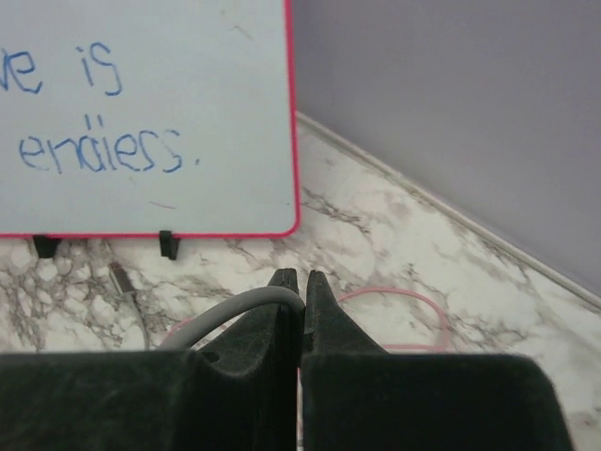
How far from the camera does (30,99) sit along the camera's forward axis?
426 millimetres

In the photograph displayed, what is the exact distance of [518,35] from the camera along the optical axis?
28.4 centimetres

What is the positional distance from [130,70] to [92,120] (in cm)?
7.0

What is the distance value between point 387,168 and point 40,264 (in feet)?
1.48

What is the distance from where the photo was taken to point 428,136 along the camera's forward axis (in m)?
0.44

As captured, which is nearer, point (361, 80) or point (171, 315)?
point (361, 80)

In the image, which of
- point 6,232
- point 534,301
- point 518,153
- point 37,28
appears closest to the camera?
point 518,153

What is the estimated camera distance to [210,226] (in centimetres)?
47.1

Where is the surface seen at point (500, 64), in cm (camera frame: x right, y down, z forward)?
(15.8, -12.7, 31.2)

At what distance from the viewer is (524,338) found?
0.44m

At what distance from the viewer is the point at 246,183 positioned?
0.45 m

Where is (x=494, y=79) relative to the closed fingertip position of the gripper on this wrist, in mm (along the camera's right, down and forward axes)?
(157, -139, 176)

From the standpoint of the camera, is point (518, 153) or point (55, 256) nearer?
point (518, 153)

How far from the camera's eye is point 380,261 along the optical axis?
1.582 ft

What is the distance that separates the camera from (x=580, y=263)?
43.6cm

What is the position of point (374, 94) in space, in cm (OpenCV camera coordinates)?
(8.1, -14.3, 44.1)

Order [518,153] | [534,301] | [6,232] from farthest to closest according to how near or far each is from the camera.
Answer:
[6,232] → [534,301] → [518,153]

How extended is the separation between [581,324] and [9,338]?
65.1 centimetres

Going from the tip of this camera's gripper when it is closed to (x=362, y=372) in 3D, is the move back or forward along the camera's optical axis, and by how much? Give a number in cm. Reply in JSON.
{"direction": "back", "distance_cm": 11.7}

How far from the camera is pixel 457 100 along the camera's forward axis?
0.37 meters

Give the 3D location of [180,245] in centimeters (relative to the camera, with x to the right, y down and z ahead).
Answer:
(-14.7, 2.5, 50.7)

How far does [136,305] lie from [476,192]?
41.5 cm

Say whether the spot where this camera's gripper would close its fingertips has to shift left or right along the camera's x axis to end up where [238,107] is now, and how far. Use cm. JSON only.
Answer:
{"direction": "left", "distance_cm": 6.3}

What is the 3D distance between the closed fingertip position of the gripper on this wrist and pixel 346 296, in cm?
32.8

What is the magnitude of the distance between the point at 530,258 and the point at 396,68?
0.28m

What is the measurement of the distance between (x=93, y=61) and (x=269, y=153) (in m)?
0.19
